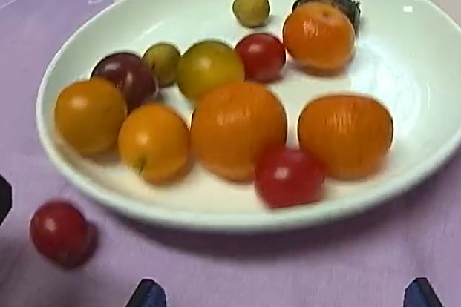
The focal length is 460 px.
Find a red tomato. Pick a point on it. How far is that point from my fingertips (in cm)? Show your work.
Where the fingertips would meet: pixel (290, 297), depth ~ 12.9 cm
Red tomato: pixel (289, 178), depth ~ 18.7 cm
Forward = object depth - fingertip depth = 18.7 - 12.9 = 5.8 cm
Right of the fingertips ~ 0.0 cm
Down from the fingertips ~ -3.4 cm
Total distance = sqrt(forward**2 + right**2 + down**2) = sqrt(5.8**2 + 0.0**2 + (-3.4)**2) = 6.7 cm
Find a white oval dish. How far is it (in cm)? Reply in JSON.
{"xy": [413, 58], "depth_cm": 27.4}
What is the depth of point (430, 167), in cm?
18.2
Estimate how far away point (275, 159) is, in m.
0.191
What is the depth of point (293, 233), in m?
0.205
